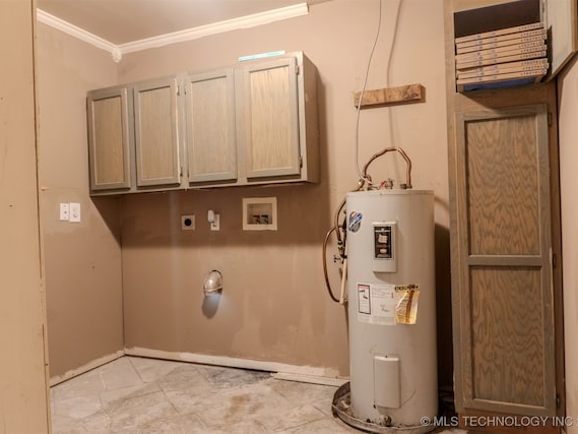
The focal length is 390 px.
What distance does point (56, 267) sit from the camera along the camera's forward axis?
2994 millimetres

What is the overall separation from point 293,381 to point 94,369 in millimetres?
1679

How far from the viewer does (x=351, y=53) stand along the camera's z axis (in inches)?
112

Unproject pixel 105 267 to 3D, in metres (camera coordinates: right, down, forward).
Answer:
(-1.61, 0.44, 3.40)

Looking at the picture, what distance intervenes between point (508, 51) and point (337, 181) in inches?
51.6

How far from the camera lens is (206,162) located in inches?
114

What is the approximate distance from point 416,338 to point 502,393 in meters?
0.48

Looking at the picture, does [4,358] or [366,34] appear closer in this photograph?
[4,358]

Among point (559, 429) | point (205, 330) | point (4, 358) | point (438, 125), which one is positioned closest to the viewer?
point (4, 358)

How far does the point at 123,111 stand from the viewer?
10.3ft

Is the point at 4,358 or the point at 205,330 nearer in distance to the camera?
the point at 4,358

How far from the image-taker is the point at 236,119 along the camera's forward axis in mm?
2809

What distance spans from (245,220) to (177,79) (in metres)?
1.19

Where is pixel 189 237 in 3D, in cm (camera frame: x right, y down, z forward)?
(-85, 17, 335)

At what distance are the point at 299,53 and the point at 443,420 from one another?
96.8 inches

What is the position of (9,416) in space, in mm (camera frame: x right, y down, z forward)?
(-429, 306, 596)

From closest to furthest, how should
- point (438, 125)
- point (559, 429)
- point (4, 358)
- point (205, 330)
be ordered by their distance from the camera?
point (4, 358) < point (559, 429) < point (438, 125) < point (205, 330)

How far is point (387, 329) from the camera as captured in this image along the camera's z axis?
2191mm

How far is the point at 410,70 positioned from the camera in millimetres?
2704

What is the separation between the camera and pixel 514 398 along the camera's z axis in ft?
6.72

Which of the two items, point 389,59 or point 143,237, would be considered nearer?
point 389,59

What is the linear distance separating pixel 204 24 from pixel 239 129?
1078mm

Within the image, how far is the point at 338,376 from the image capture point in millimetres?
2902
